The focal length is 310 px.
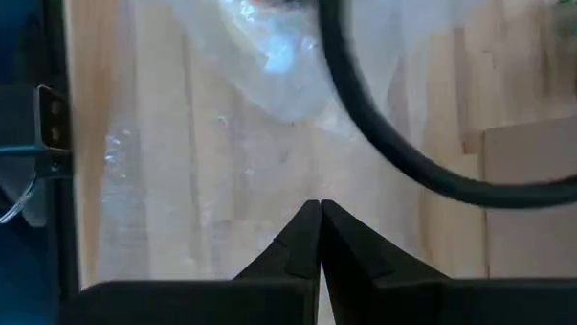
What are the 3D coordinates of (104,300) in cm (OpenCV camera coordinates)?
(-2.0, 1.5, 3.4)

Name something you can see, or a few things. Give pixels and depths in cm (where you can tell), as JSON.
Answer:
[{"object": "black cable", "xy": [390, 141]}, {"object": "wrap", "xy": [275, 55], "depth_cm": 29.3}]

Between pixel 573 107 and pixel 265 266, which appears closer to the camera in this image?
pixel 265 266

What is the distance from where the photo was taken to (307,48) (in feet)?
0.994

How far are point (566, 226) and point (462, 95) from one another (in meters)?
0.164

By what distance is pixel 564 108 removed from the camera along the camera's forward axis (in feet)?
1.287

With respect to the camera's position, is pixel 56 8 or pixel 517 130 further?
pixel 517 130

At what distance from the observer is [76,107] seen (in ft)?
0.796

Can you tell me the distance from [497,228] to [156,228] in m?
0.358

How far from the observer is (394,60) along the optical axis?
0.328 metres

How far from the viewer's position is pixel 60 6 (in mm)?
247

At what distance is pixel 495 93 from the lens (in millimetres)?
362

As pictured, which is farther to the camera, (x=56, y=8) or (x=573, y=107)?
(x=573, y=107)

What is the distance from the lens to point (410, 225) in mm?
318

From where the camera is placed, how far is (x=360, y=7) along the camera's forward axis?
322mm

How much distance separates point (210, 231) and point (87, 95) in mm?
145

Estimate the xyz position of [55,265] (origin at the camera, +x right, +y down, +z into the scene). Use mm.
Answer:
(-172, 76, 230)
